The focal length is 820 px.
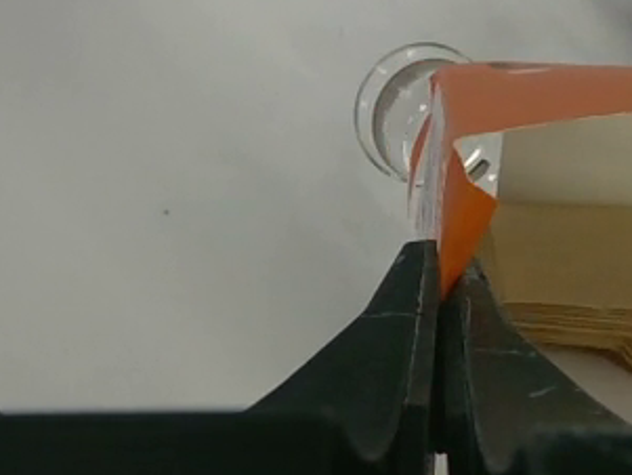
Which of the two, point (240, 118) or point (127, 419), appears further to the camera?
point (240, 118)

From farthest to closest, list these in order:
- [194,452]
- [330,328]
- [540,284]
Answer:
[330,328] → [540,284] → [194,452]

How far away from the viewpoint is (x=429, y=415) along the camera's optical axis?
86mm

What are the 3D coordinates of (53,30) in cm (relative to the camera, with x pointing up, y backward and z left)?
(15.7, -64.0, 19.6)

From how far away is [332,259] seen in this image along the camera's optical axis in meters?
0.560

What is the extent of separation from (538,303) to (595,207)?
0.027 meters

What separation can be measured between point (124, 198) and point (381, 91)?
0.829ft

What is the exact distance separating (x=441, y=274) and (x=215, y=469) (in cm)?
9.6

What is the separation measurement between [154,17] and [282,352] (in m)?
0.260

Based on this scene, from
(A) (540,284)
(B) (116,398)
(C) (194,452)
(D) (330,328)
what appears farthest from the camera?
(B) (116,398)

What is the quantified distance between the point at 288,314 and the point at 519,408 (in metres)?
0.493

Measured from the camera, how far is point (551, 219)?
0.561 feet

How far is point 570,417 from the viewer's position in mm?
77

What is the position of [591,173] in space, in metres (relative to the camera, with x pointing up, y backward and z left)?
(0.014, -0.170, -0.059)

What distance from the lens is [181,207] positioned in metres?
0.598

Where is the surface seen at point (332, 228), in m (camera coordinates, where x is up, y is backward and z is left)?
(0.007, -0.561, -0.013)

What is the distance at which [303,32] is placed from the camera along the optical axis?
573mm

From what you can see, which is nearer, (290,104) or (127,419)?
(127,419)

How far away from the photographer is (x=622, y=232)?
171 millimetres

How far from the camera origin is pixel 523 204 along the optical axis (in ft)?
0.566

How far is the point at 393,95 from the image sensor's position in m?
0.440

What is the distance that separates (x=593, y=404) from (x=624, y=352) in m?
0.097

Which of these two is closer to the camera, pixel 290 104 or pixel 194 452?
pixel 194 452
